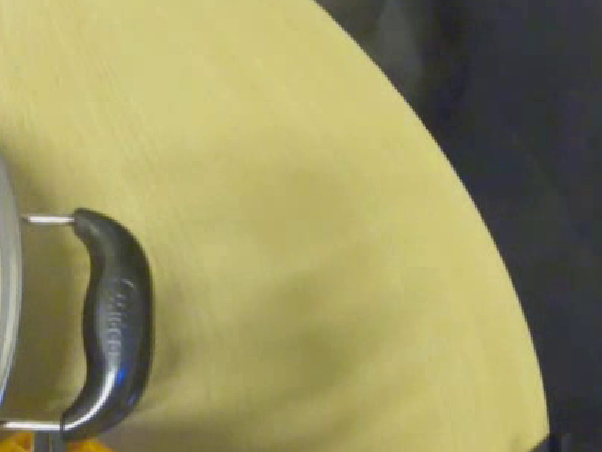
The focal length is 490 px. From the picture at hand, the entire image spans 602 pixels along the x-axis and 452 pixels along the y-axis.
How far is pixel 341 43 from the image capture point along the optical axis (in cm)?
38.3

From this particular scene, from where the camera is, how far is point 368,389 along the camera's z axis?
0.771 ft

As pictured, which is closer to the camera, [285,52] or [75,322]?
[75,322]

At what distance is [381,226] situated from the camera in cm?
29.0

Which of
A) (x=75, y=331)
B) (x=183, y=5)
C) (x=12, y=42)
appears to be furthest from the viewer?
(x=183, y=5)

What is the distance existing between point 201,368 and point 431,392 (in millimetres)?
138

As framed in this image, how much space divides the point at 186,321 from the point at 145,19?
252 millimetres

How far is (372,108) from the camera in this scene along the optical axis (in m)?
0.348

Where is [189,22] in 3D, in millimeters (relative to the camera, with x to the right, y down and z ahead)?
(-68, -174, 327)

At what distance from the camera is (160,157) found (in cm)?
25.0

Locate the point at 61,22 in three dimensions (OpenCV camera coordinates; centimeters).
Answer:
(-15.4, -17.1, 28.2)

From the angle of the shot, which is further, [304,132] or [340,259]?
[304,132]

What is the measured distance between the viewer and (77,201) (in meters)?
0.216

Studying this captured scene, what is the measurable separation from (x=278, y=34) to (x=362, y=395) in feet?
0.959

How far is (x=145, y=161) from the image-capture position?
245mm

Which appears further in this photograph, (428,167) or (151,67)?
(428,167)

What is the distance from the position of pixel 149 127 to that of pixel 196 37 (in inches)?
4.36

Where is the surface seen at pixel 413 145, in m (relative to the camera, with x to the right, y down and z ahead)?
(0.089, -0.064, 0.346)

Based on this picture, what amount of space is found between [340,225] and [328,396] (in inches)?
4.18

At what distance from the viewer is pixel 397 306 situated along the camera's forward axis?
267mm

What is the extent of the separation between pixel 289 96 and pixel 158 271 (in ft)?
0.564

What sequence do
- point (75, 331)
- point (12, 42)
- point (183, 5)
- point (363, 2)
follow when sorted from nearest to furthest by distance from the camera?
point (75, 331) → point (12, 42) → point (183, 5) → point (363, 2)

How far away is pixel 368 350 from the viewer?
245 mm
